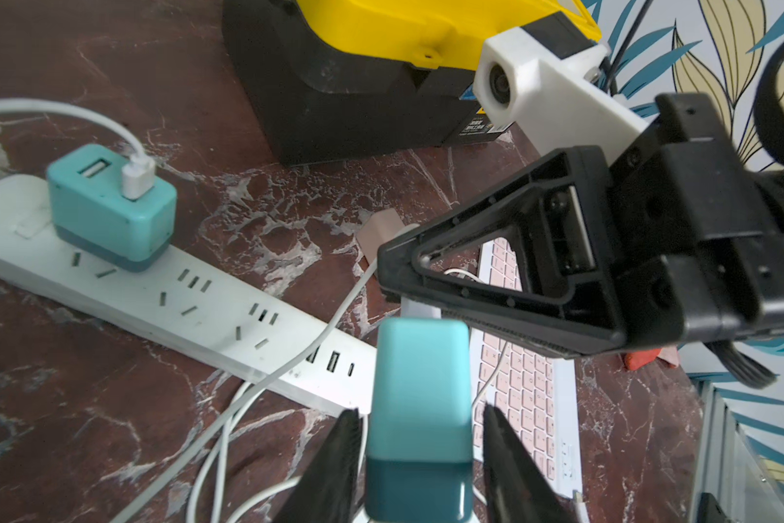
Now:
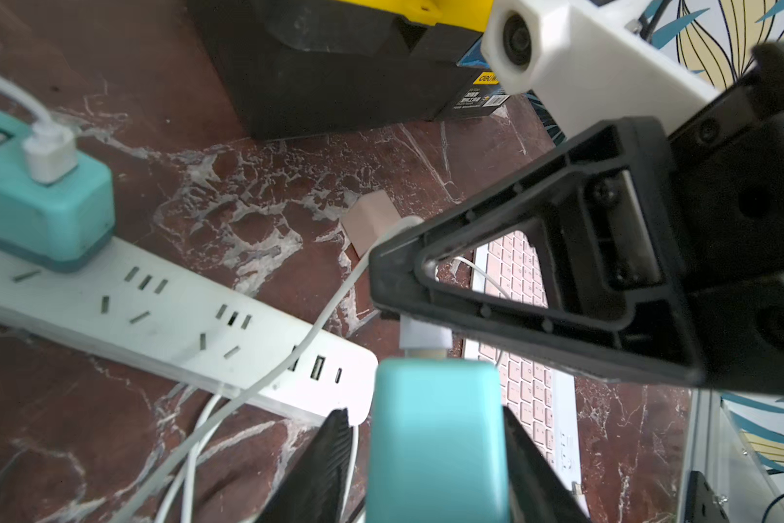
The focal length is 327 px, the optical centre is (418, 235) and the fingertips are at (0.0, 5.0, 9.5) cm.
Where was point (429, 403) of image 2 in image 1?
[416, 345]
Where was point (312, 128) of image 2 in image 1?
[332, 154]
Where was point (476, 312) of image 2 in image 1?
[458, 293]
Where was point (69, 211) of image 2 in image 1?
[147, 221]
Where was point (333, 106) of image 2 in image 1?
[350, 135]
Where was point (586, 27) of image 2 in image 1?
[551, 75]
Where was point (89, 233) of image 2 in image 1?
[156, 240]
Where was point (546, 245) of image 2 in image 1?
[521, 248]
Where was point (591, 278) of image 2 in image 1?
[550, 271]
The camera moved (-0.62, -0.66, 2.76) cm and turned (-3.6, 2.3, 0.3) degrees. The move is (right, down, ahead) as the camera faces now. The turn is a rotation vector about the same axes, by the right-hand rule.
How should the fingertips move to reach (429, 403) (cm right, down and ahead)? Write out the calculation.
Match in image 1: (416, 345)
Lens distortion: small
With the camera's turn undone = (416, 345) rotated by (3.6, -2.3, -0.3) degrees = (404, 323)
Shift in y = 323 − 403 = -80 px
Pixels from centre = 323 − 235 = 88 px
Depth = (focal length × move down − pixels from centre × move ahead) / shift = (327 × (-0.66) − 88 × 2.76) / (-80) = (-215.82 − 242.88) / (-80) = -458.7 / (-80) = 5.7 cm
Right of the camera = (x − centre x) × depth / focal length = (429 − 418) × 5.7 / 327 = 0.2 cm
Down from the camera = (y − centre y) × depth / focal length = (403 − 235) × 5.7 / 327 = 2.9 cm
Offset = (right, down, depth) − fingertips = (0.2, 2.9, 5.7) − (0.0, 5.0, 9.5) = (0.2, -2.1, -3.8) cm
Between the fingers? no
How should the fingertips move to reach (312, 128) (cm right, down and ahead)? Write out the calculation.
Match in image 1: (332, 154)
Lens distortion: small
With the camera's turn undone = (332, 154) rotated by (3.6, -2.3, -0.3) degrees = (316, 131)
Shift in x = 316 − 312 = 4 px, too small to triangulate
Estimated depth ≈ 25.4 cm
Right of the camera ≈ -8.2 cm
Down from the camera ≈ -7.8 cm
Offset = (right, down, depth) − fingertips = (-8.2, -7.8, 25.4) − (0.0, 5.0, 9.5) = (-8.2, -12.8, 15.9) cm
Between the fingers? no
